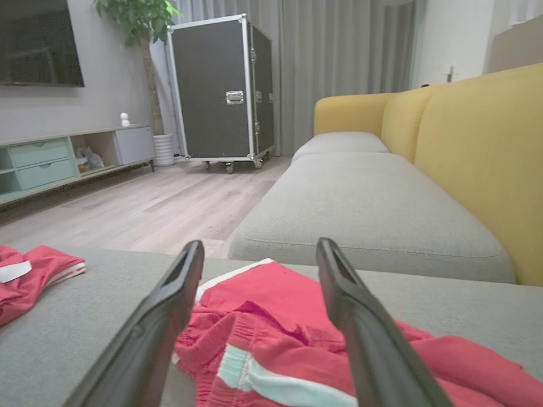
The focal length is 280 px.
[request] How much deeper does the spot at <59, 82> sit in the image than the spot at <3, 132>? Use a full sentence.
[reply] The distance from the camera to the spot at <59, 82> exceeds that to the spot at <3, 132> by 0.34 meters.
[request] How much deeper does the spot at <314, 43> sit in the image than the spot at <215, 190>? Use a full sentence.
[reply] The distance from the camera to the spot at <314, 43> exceeds that to the spot at <215, 190> by 1.04 meters.
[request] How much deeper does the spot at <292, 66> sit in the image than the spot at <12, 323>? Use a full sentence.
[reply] The distance from the camera to the spot at <292, 66> exceeds that to the spot at <12, 323> by 3.07 meters.
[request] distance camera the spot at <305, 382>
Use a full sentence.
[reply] Along the camera's viewing axis, the spot at <305, 382> is 0.16 meters out.
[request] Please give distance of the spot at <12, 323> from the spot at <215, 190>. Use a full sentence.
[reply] Going straight from the spot at <12, 323> to the spot at <215, 190> covers 1.94 meters.
